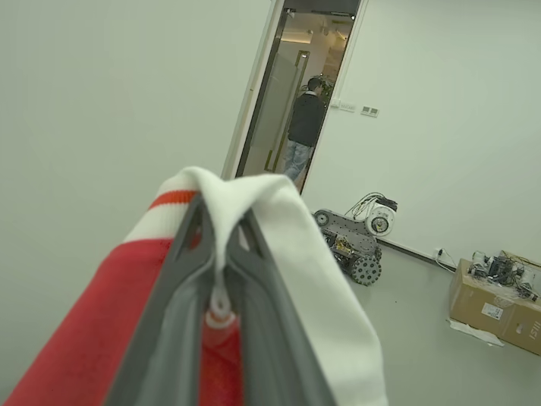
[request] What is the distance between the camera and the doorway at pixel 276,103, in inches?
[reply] 170.7 inches
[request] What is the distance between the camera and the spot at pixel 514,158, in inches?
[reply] 136.0 inches
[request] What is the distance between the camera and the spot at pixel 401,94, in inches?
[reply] 148.0 inches
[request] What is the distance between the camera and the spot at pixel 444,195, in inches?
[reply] 144.6 inches
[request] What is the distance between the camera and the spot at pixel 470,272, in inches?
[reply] 109.8 inches
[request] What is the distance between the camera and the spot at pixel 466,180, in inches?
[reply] 141.6 inches
